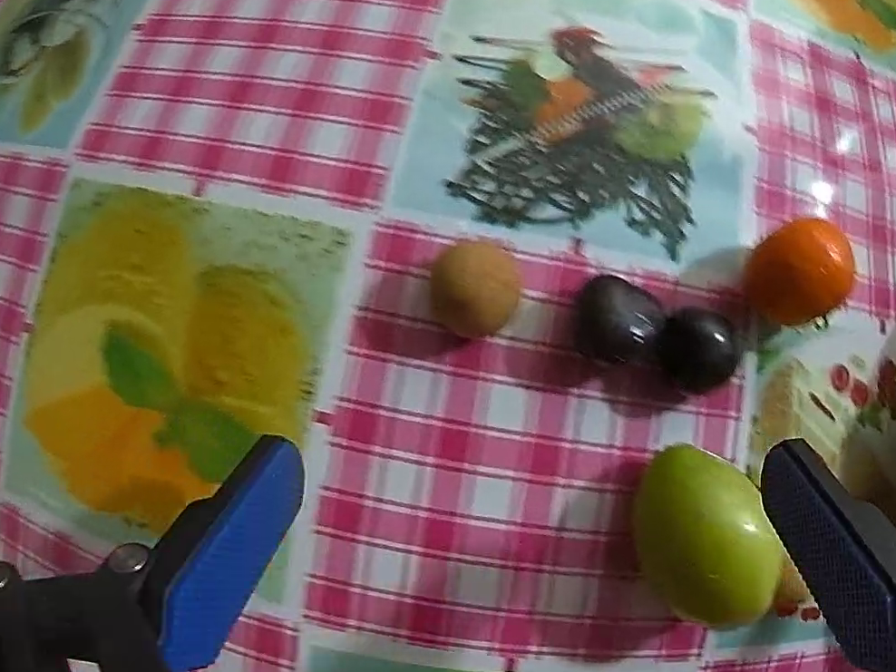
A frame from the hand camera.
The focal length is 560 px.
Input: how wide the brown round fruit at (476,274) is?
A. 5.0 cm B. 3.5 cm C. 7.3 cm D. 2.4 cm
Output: D.
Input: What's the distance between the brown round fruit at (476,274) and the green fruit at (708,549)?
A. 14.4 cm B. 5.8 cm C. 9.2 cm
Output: C.
